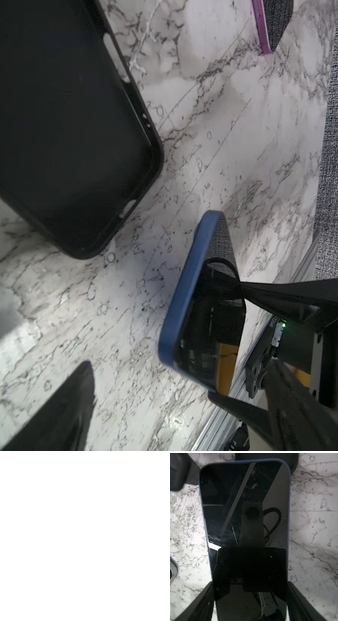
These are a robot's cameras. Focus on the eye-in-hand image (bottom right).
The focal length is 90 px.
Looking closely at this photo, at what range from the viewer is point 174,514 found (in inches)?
5.57

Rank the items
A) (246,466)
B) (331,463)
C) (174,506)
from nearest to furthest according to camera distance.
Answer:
(246,466), (331,463), (174,506)

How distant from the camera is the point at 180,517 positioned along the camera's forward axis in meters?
0.140

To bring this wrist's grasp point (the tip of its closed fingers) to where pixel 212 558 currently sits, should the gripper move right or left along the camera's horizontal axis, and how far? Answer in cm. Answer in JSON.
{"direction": "left", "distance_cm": 3.2}

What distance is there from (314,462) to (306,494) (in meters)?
0.035

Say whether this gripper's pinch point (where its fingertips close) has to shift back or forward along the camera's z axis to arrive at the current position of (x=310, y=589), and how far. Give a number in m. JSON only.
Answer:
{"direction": "forward", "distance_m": 0.026}

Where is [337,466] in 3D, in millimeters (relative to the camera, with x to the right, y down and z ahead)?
(94, -74, 106)

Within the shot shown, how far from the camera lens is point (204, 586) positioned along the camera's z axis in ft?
0.471

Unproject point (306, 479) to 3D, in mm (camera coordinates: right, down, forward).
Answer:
(62, -64, 111)

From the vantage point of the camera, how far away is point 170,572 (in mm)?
141

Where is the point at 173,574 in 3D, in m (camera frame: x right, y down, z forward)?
(-0.124, 0.054, 0.143)

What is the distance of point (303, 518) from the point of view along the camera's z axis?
4.54 inches

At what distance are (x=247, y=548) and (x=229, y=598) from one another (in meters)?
0.048

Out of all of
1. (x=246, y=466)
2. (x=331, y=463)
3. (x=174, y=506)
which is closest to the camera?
(x=246, y=466)

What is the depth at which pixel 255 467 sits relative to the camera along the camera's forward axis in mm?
69

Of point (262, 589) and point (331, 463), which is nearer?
point (262, 589)

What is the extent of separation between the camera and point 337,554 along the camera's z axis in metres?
0.114

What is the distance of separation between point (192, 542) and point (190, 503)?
0.055 metres

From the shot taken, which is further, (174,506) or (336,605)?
(174,506)

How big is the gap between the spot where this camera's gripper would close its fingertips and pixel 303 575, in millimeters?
71

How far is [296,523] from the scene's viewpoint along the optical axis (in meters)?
0.117

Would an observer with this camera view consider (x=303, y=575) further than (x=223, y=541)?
Yes

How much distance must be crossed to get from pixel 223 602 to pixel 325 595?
12.1 cm

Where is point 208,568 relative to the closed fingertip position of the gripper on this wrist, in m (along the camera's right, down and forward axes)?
(-0.065, -0.004, 0.044)

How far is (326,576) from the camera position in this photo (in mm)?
117

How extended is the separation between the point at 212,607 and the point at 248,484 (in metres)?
0.088

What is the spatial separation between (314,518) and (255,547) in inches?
3.31
